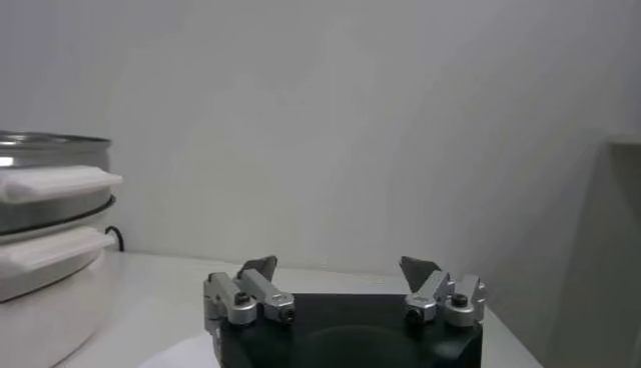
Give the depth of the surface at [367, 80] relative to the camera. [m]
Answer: In this image, the depth of the surface at [367, 80] is roughly 0.546 m.
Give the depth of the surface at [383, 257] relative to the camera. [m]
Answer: In this image, the depth of the surface at [383, 257] is roughly 0.601 m.
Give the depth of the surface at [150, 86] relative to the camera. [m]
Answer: In this image, the depth of the surface at [150, 86] is roughly 0.575 m.
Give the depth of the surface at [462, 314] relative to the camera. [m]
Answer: In this image, the depth of the surface at [462, 314] is roughly 0.143 m.
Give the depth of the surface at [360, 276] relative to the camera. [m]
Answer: In this image, the depth of the surface at [360, 276] is roughly 0.594 m.
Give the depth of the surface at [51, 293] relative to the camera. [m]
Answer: In this image, the depth of the surface at [51, 293] is roughly 0.301 m.
